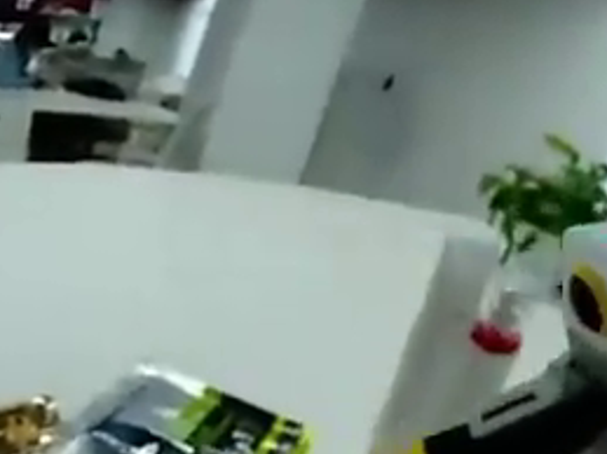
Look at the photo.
- By how much does the camera's distance to the green-and-black sachet at (x=207, y=424) exceed its distance to the gold packet at (x=22, y=424), in cm? Answer in JSON.
- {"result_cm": 4.9}
- By how much does the camera's distance to the spot at pixel (x=256, y=43) exceed its distance to the table at (x=15, y=265), in cm? Answer in JSON.
- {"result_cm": 236.0}
- By how much does the camera's distance to the potted plant at (x=549, y=197) exceed its distance to the spot at pixel (x=167, y=305), in cm? Answer in JSON.
- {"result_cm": 47.3}
- By how much does the camera's distance to the spot at pixel (x=162, y=113) exceed its distance to the spot at pixel (x=434, y=286), in cm? Answer in JSON.
- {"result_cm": 239.4}
- Checking: how far is the spot at pixel (x=594, y=179) from my camera right now, in cm? Answer in JSON.
- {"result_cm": 106.5}
- What is the Euclidean distance between the spot at pixel (x=162, y=113) and the gold packet at (x=22, y=424), in cm? Answer in JSON.
- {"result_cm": 255.5}
- Could you estimate how far the spot at pixel (x=502, y=113) is from the camera, in cm? Answer in JSON.
- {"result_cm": 287.8}
- Determine the distance from the potted plant at (x=549, y=197) to the green-and-black sachet at (x=207, y=424). Give it in cm. Answer in JSON.
- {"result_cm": 90.9}
